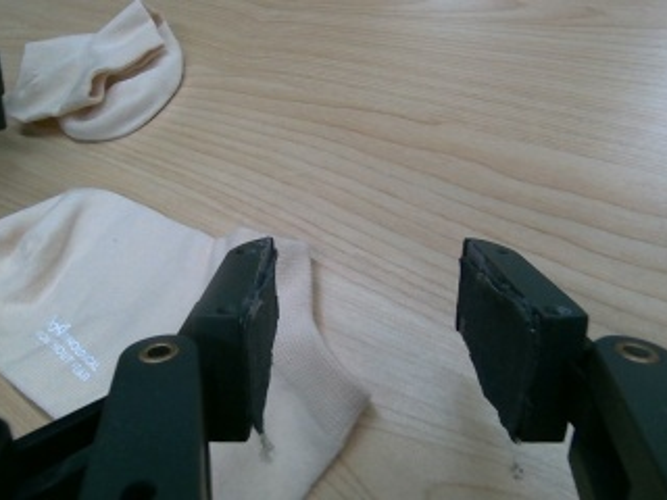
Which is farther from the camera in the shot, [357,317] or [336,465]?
[357,317]

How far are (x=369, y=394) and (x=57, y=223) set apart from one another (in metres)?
0.158

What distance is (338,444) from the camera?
0.125m

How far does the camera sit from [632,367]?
6.3 centimetres

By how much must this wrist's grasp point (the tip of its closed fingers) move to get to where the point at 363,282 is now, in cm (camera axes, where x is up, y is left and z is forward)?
(-0.5, -0.2, 4.5)

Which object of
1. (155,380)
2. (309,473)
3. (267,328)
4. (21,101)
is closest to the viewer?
(155,380)

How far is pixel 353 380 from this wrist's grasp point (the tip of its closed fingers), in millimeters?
40

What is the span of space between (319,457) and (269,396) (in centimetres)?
2.4

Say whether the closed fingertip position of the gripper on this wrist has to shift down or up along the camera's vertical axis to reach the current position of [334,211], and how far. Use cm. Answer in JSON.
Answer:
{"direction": "up", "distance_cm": 2.1}

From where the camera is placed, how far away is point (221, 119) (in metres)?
0.226

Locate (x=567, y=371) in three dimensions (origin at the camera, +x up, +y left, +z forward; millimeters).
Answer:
(-19, -37, 70)

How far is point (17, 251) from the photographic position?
20.1 centimetres

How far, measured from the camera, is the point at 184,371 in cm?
6.3

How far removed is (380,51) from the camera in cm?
23.1

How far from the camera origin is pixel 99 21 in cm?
32.4

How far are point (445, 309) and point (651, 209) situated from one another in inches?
3.03

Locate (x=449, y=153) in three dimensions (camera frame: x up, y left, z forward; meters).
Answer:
(0.039, -0.046, 0.182)

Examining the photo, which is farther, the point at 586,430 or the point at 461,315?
the point at 461,315

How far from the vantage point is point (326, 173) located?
19.0 centimetres

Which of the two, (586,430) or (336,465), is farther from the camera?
(336,465)

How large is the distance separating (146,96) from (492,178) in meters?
0.181

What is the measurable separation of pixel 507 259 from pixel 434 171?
0.313 ft

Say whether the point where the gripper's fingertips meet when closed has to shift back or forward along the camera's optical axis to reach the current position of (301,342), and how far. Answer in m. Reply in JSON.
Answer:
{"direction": "forward", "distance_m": 0.032}

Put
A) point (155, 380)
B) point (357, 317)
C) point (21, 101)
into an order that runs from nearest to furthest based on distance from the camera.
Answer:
point (155, 380) → point (357, 317) → point (21, 101)

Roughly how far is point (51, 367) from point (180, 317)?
2.00 inches

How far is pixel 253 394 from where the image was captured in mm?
73

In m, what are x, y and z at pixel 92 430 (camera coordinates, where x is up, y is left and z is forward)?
(-0.026, 0.035, 0.065)
